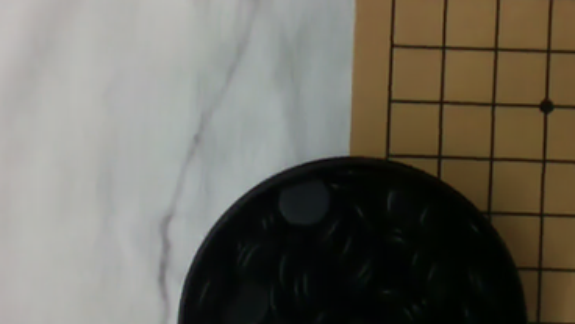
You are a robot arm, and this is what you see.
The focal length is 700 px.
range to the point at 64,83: 303 mm
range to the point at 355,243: 264 mm
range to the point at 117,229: 306 mm
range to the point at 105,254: 307 mm
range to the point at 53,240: 307 mm
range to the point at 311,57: 299 mm
